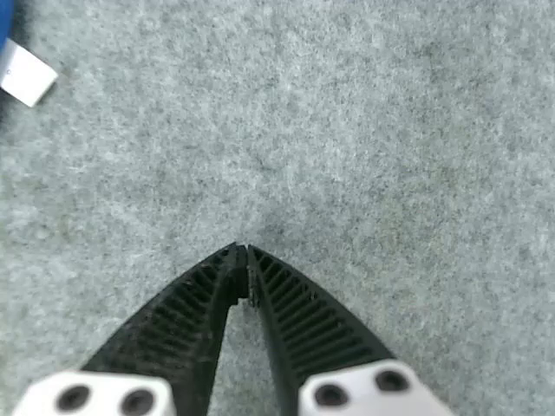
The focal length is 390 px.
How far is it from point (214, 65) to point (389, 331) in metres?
0.11

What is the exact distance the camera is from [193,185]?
0.13 m

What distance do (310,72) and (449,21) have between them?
0.06 meters

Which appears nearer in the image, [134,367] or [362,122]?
[134,367]

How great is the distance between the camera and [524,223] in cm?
14.7

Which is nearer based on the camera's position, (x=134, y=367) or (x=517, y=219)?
(x=134, y=367)

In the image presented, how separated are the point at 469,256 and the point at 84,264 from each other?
5.26 inches

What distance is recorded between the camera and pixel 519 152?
14.8 cm

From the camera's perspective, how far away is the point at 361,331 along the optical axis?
8.7cm

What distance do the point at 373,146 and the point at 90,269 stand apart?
105mm

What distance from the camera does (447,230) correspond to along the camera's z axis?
143 millimetres

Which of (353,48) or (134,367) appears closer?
(134,367)

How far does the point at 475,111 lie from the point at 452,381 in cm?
9.9

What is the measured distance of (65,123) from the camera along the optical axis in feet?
0.42

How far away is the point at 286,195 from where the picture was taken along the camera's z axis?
0.14 m

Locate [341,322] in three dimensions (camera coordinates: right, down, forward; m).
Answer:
(0.016, 0.027, 0.090)

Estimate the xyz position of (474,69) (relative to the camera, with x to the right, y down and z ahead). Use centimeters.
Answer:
(7.5, -5.0, 14.7)

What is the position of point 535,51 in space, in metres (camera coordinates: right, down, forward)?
(0.101, -0.058, 0.151)

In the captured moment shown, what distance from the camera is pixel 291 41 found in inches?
5.42

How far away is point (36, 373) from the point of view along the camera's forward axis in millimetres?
126

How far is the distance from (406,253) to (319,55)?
77 millimetres
